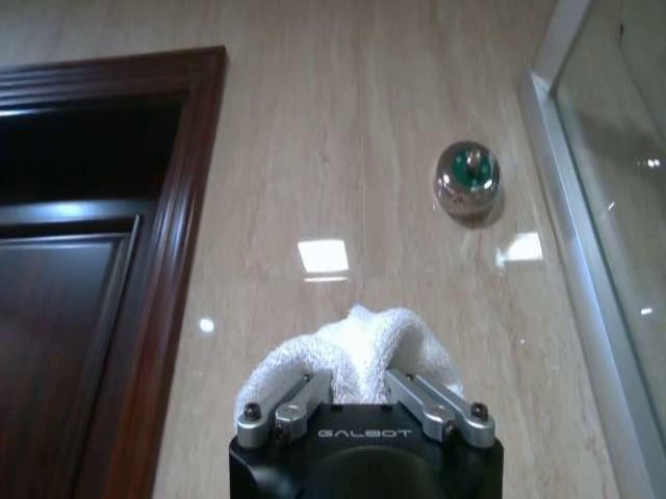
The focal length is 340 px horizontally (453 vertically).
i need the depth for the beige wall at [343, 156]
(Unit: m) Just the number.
0.457
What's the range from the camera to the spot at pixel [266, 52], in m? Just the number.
0.551
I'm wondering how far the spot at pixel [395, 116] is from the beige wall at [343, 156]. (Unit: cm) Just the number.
8.7
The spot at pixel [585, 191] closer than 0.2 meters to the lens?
no
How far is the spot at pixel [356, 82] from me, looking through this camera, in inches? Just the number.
19.7
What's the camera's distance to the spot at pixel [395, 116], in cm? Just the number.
46.9
